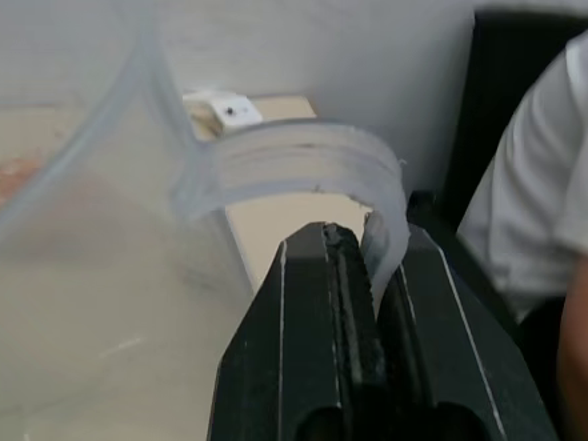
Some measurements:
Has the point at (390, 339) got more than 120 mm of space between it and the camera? No
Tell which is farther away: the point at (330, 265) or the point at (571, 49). The point at (571, 49) is further.
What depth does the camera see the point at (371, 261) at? Depth: 76 mm.
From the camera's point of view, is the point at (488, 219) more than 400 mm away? Yes
